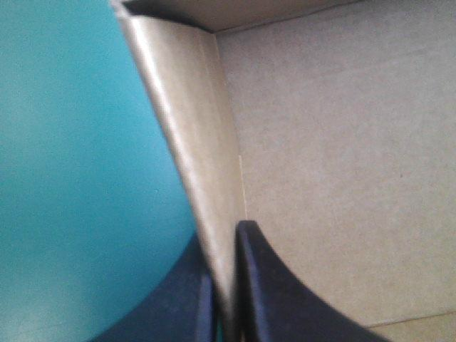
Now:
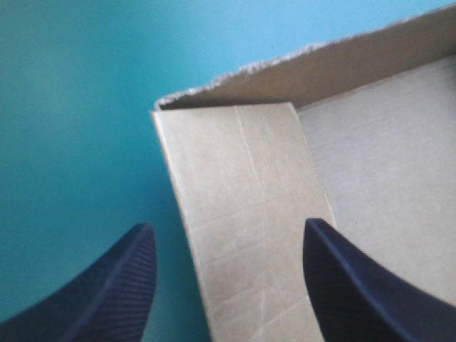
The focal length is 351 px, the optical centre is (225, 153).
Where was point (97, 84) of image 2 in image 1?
[82, 54]
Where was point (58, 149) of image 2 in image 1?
[36, 101]
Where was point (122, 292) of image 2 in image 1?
on the gripper
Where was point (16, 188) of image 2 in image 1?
out of view
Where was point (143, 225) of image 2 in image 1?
on the gripper
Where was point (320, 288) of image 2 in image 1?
on the gripper
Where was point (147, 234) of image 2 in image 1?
on the gripper
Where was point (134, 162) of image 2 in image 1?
[103, 121]
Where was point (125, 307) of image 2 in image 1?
on the gripper
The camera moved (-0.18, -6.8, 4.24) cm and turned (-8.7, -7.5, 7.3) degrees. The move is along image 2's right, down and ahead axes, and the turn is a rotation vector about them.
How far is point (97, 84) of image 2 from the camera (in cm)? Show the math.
Same point in image 1: (82, 54)
Lens distortion: small
Corrected for the turn = (82, 54) rotated by (8.7, 7.5, -7.3) degrees = (113, 16)
Disparity in y = 16 − 84 = -68 px
Pixels from centre = 16 − 153 = -137 px
Depth = (focal length × move down − pixels from centre × move ahead) ÷ disparity = (351 × (-6.8) − (-137) × 4.24) ÷ (-68) = (-2386.8 − (-580.88)) ÷ (-68) = -1805.92 ÷ (-68) = 26.6 cm
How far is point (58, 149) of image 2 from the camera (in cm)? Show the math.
Same point in image 1: (36, 101)
Lens distortion: small
Corrected for the turn = (36, 101) rotated by (8.7, 7.5, -7.3) degrees = (79, 71)
Disparity in y = 71 − 149 = -78 px
Pixels from centre = 71 − 153 = -82 px
Depth = (focal length × move down − pixels from centre × move ahead) ÷ disparity = (351 × (-6.8) − (-82) × 4.24) ÷ (-78) = (-2386.8 − (-347.68)) ÷ (-78) = -2039.12 ÷ (-78) = 26.1 cm
